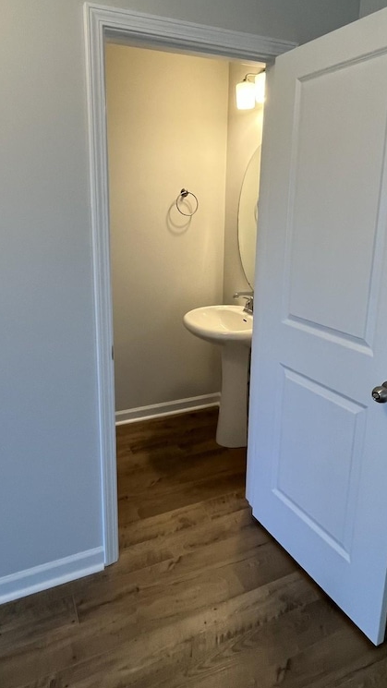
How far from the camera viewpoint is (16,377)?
1.44m

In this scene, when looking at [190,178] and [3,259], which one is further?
[190,178]

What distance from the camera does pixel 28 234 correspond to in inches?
51.9

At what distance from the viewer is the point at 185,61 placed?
7.84 ft

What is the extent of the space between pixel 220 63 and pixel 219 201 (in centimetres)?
83

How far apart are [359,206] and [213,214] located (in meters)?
1.59

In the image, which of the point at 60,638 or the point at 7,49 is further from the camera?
the point at 60,638

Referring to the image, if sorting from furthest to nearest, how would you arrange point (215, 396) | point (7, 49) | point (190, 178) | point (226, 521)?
1. point (215, 396)
2. point (190, 178)
3. point (226, 521)
4. point (7, 49)

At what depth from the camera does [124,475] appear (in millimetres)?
2401

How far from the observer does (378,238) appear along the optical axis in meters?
1.25

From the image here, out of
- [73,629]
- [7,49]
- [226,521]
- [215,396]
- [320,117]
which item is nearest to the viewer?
[7,49]

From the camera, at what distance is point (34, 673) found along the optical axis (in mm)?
1460

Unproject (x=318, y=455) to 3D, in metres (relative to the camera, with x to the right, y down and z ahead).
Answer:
(0.45, 0.39, 1.63)

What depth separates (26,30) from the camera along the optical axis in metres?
1.14

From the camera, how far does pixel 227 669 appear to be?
1.48 meters

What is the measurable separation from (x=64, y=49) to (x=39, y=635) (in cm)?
192

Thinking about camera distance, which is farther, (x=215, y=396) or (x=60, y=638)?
(x=215, y=396)

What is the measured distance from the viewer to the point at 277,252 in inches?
64.8

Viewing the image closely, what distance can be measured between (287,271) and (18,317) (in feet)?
3.18

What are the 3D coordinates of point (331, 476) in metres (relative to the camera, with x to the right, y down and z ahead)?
(0.48, 0.45, 1.59)

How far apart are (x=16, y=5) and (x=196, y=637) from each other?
6.79ft

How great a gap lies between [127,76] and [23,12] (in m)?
1.30

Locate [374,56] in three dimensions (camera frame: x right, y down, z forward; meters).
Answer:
(0.52, -0.83, 1.16)
